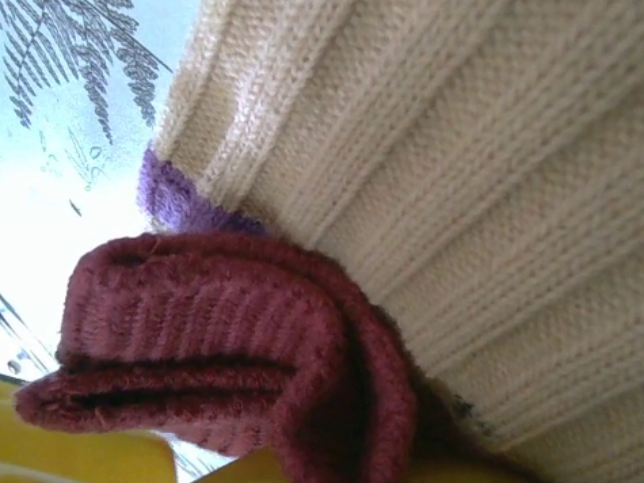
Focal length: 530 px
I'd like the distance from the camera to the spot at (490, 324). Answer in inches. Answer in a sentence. In this image, the depth of the spot at (490, 324) is roughly 2.4 inches.
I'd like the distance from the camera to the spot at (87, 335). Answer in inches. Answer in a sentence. In this image, the depth of the spot at (87, 335) is roughly 3.0 inches.
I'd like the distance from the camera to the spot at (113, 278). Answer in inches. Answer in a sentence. In this image, the depth of the spot at (113, 278) is roughly 2.8 inches.
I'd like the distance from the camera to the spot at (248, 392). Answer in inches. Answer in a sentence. In this image, the depth of the spot at (248, 392) is roughly 3.1 inches.
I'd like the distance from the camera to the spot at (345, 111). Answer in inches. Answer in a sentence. In this image, the depth of the spot at (345, 111) is roughly 2.4 inches.
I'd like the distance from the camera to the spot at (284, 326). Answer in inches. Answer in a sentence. In this image, the depth of the spot at (284, 326) is roughly 2.9 inches.
